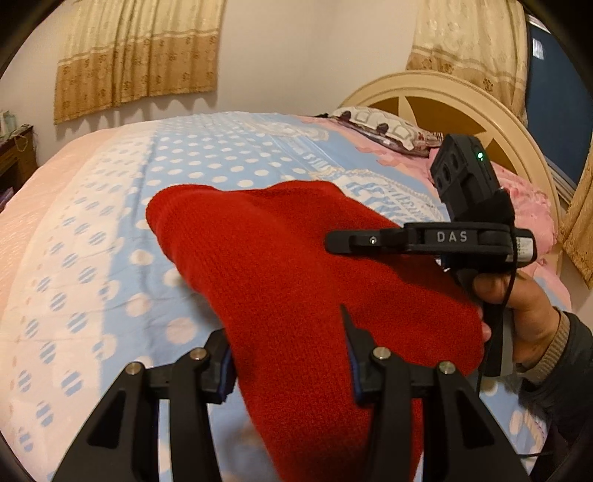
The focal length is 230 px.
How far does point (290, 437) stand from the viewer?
0.069m

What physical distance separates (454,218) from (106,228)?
17.38 inches

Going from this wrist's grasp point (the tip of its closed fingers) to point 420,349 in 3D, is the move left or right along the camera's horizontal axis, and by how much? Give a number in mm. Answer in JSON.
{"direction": "right", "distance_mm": 79}

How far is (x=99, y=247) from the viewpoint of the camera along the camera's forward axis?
23.6 centimetres

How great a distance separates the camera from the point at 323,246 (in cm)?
16.6

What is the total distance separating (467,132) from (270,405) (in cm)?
129.0

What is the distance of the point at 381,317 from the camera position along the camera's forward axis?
128 mm

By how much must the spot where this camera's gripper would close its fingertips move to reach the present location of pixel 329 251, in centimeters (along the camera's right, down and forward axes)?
(2.9, -3.6, 3.2)

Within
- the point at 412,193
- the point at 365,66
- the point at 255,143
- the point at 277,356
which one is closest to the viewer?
the point at 277,356

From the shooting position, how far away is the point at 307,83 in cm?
172.4

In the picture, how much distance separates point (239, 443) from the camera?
11.7 centimetres

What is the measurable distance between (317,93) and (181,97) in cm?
123.1

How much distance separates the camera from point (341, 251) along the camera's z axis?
16.0cm

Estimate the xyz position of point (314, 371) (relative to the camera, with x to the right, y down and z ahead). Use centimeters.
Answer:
(1.0, 4.8, 8.2)

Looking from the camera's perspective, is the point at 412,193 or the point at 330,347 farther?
the point at 412,193

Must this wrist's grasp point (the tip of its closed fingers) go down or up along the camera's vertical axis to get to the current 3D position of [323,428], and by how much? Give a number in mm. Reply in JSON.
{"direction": "down", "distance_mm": 34}

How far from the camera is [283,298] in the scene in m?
0.103

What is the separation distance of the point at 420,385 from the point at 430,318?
7.4cm

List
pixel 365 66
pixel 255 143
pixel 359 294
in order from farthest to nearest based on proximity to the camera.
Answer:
pixel 365 66, pixel 255 143, pixel 359 294

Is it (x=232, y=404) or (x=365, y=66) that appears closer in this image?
(x=232, y=404)

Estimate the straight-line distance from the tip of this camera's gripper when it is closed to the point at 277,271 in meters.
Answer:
0.031

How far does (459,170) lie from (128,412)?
0.239m

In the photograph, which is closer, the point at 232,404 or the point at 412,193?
the point at 232,404

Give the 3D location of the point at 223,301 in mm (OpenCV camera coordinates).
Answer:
(-32, 23, 103)

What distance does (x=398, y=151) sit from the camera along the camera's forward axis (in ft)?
2.830

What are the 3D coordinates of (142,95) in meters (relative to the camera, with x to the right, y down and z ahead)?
(-1.155, -1.230, 1.160)

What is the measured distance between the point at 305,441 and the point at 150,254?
265 mm
